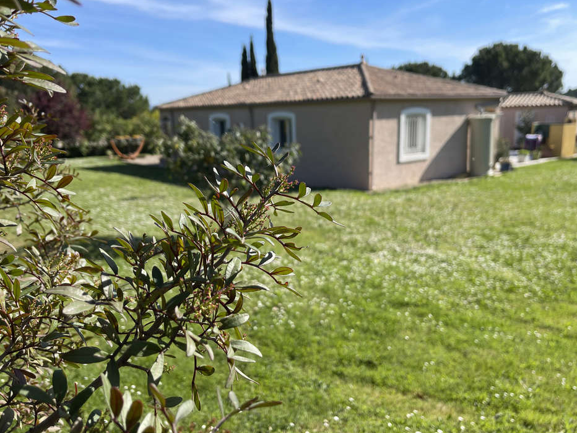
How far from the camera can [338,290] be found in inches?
258

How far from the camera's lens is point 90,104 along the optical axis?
44.2 m

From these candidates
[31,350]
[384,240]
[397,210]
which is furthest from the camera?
[397,210]

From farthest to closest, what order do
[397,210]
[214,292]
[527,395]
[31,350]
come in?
[397,210] → [527,395] → [31,350] → [214,292]

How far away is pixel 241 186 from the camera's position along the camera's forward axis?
9392 mm

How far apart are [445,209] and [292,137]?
647 centimetres

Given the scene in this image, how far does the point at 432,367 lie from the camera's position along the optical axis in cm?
468

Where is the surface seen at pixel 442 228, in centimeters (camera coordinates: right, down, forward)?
(345, 26, 1062)

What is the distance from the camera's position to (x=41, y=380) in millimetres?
3080

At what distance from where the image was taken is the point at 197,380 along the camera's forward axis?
14.6 ft

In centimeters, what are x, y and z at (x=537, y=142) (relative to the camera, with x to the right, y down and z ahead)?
(1288, -385, 2463)

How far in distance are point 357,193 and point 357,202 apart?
57.0 inches

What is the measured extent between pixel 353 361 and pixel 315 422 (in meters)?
1.07

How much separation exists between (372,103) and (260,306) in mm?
10335

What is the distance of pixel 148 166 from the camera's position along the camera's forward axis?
72.3 feet

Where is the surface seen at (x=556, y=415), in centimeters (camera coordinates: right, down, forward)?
(222, 165, 394)

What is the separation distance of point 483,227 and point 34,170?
409 inches

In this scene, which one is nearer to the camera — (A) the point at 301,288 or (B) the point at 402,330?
(B) the point at 402,330

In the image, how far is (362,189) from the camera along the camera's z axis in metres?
15.5

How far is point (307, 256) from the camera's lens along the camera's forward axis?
8.17 metres

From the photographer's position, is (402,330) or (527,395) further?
(402,330)

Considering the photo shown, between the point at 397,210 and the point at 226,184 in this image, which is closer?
the point at 226,184

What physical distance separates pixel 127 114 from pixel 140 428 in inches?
2067
